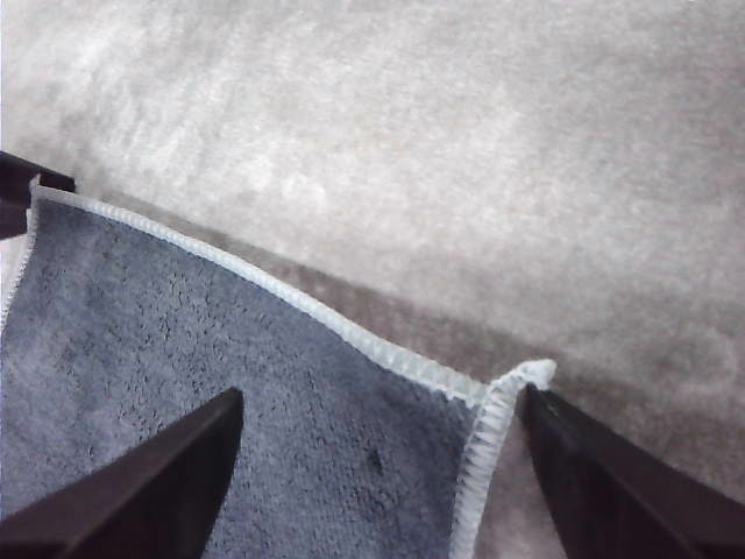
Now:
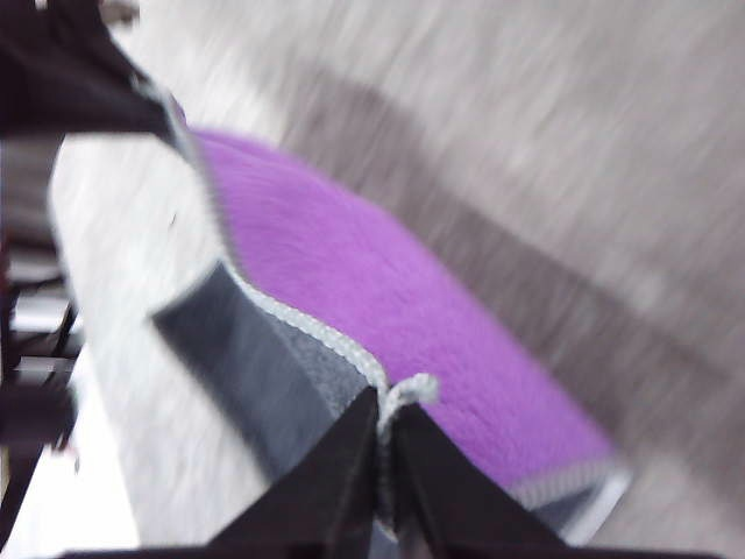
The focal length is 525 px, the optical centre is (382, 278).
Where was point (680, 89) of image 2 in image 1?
[389, 311]
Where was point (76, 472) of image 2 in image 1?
out of view
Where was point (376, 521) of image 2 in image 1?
on the gripper
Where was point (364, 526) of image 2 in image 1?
on the gripper
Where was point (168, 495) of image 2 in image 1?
out of view
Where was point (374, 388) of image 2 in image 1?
on the gripper
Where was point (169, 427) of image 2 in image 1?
out of view
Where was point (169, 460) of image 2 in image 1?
out of view
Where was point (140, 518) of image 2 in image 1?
out of view
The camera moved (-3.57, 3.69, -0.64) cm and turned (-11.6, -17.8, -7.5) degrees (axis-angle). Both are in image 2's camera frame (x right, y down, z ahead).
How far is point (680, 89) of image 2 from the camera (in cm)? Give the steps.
Same point in image 1: (389, 311)
Lens distortion: small
Without the rotation = (389, 311) rotated by (11.6, 17.8, 7.5) degrees = (562, 214)
Shift in y = 214 − 89 = 125 px
Pixels from centre = 214 − 278 = -64 px
Depth = (focal length × move down − pixels from centre × move ahead) / shift = (525 × 3.69 − (-64) × (-0.64)) / 125 = (1937.25 − 40.96) / 125 = 1896.29 / 125 = 15.2 cm
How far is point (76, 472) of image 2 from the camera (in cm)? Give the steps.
Same point in image 1: out of view, so can't triangulate
Depth by eye ≈ 48.4 cm
